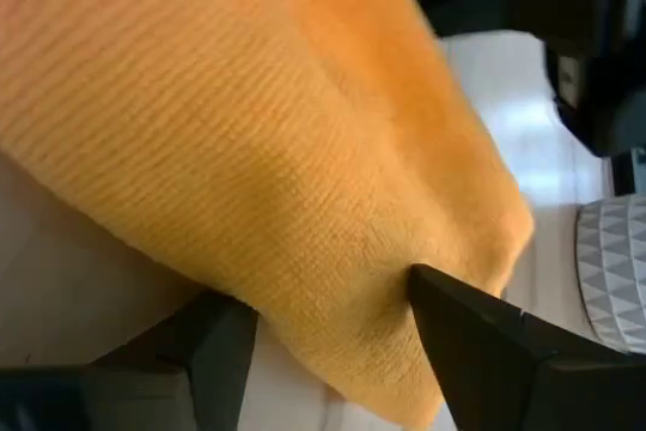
Input: Based on the wrist camera, what up or down move of the end effector aligns it with the orange towel at 333,275, in metres? Round it.
Output: up: 0.01
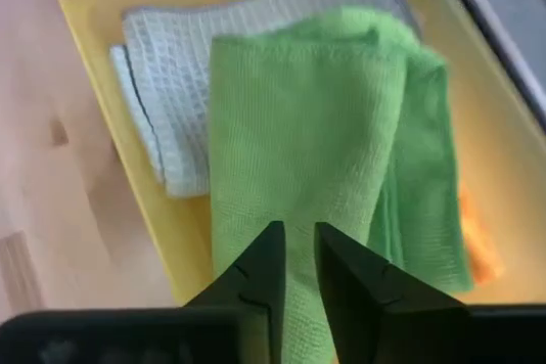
Input: Based on the wrist camera, what up or down move of the end effector aligns it with the bright green microfiber towel at 308,129, in metres? Round it.
Output: up: 0.03
